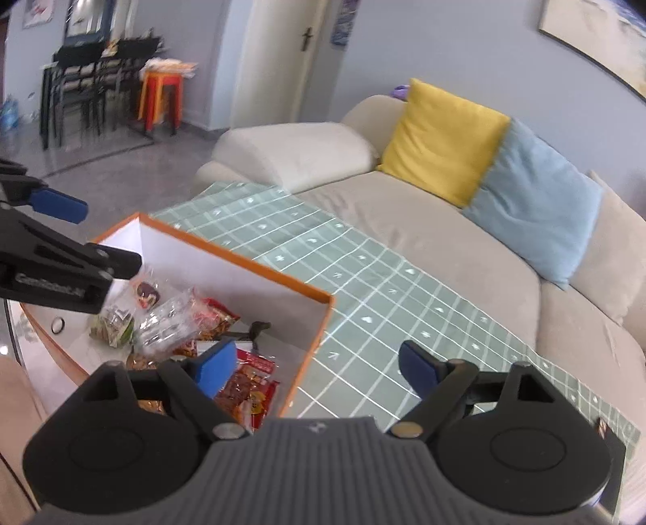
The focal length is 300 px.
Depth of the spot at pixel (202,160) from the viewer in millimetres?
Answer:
1795 mm
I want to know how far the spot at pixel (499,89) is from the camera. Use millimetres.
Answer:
936 mm
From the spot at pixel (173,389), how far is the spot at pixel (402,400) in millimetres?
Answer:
366 mm
